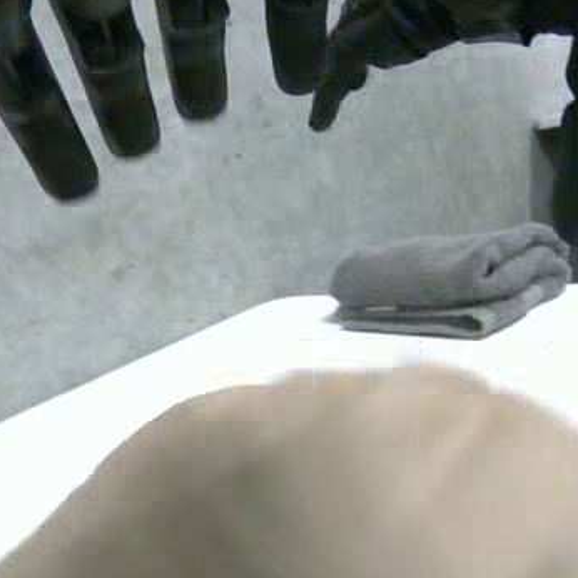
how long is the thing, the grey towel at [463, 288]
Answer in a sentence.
It's 9.1 inches long.

